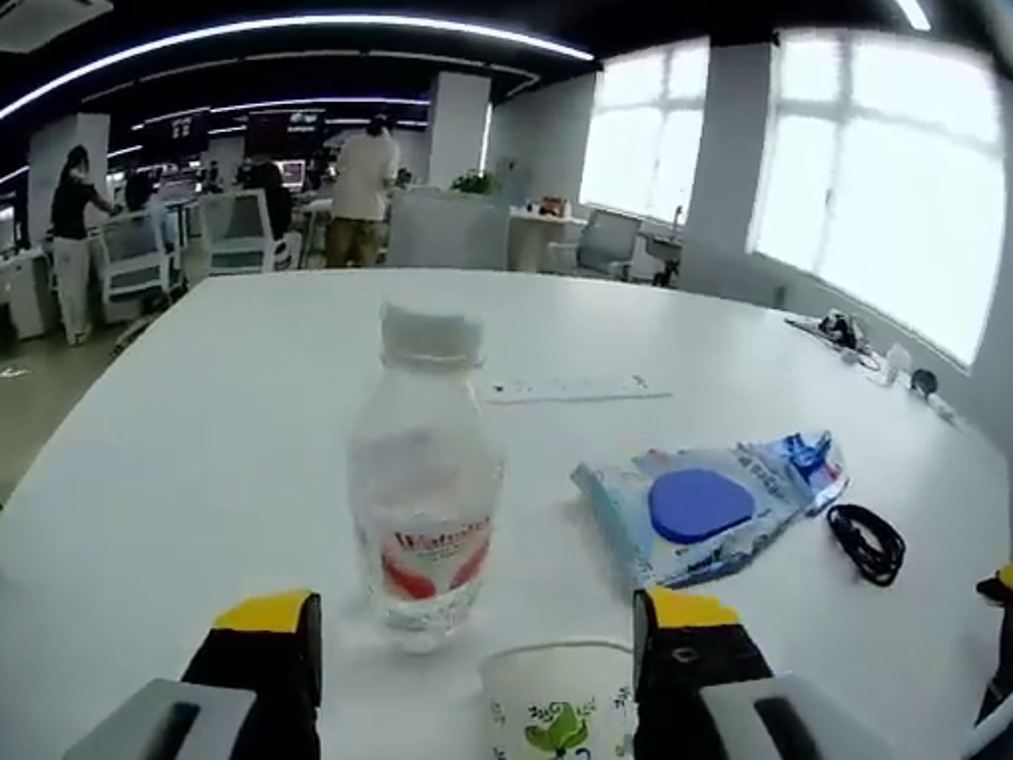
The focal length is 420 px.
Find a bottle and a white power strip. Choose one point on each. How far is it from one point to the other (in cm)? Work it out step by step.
Bottle: at (427, 469), depth ≈ 13.3 cm
White power strip: at (617, 385), depth ≈ 50.1 cm
Offset in the image plane ≈ 19.4 cm
Depth offset = 50.1 - 13.3 = 36.8 cm
Total distance = √(offset in the image plane² + depth offset²) = √(19.4² + 36.8²) = 41.6 cm
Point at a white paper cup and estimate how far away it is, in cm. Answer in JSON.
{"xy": [559, 699], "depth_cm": 12.7}
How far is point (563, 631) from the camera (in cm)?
21.5
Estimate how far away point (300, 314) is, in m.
0.606
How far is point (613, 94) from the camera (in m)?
3.396
